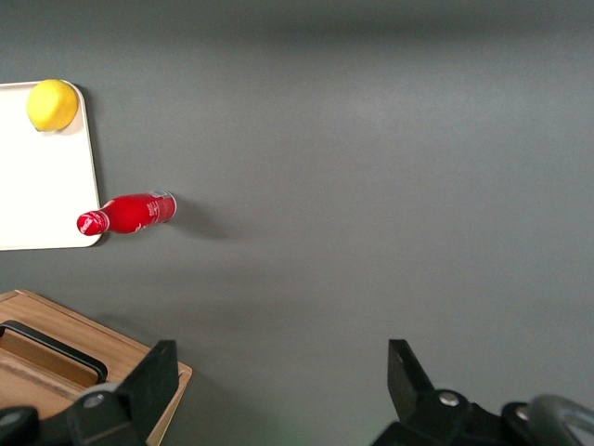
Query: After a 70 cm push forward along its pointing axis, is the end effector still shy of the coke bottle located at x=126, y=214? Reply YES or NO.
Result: NO
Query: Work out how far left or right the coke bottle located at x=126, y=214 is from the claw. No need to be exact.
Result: 21 cm to the left
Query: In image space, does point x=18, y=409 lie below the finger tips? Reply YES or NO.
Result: YES
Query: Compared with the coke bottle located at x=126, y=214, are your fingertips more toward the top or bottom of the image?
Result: bottom
